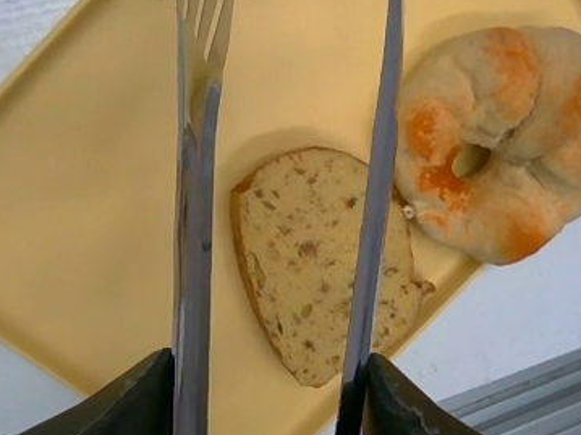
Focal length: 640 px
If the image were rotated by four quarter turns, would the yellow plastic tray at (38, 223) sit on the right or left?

Left.

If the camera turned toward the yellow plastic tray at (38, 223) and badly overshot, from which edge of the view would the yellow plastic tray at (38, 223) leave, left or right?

Right.

